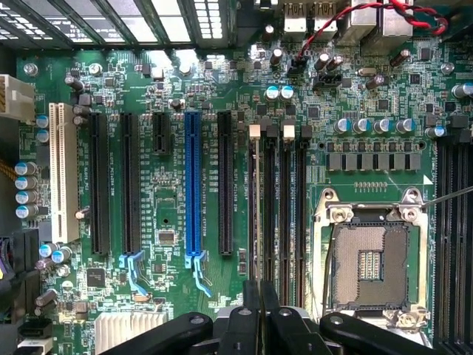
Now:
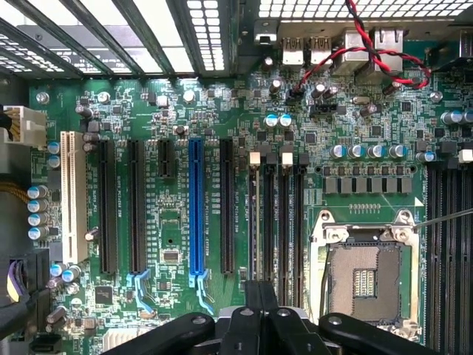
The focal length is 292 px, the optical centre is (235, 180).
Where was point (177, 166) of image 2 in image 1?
[173, 141]
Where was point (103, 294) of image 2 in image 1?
[96, 277]
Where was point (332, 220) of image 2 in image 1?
[336, 199]
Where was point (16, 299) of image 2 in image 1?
[1, 277]
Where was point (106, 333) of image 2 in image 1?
[98, 317]
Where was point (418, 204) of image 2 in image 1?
[427, 182]
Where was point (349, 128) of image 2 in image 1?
[354, 102]
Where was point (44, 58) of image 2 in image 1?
[29, 21]
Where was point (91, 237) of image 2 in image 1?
[81, 215]
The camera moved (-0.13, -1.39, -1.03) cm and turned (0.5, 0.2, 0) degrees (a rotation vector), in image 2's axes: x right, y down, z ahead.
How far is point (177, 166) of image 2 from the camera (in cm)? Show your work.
In image 1: (173, 141)
Lens distortion: small
Corrected for the turn = (173, 141) rotated by (-0.5, -0.2, 0) degrees = (172, 144)
Disparity in y = 144 − 166 = -22 px
Pixels from centre = 144 − 180 = -36 px
Depth = (focal length × move down − pixels from centre × move ahead) ÷ disparity = (292 × (-1.39) − (-36) × (-1.03)) ÷ (-22) = (-405.88 − 37.08) ÷ (-22) = -442.96 ÷ (-22) = 20.1 cm
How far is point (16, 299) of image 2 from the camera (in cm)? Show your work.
In image 1: (1, 277)
Lens distortion: small
Corrected for the turn = (1, 277) rotated by (-0.5, -0.2, 0) degrees = (-1, 280)
Disparity in y = 280 − 299 = -19 px
Pixels from centre = 280 − 180 = 100 px
Depth = (focal length × move down − pixels from centre × move ahead) ÷ disparity = (292 × (-1.39) − 100 × (-1.03)) ÷ (-19) = (-405.88 − (-103)) ÷ (-19) = -302.88 ÷ (-19) = 15.9 cm
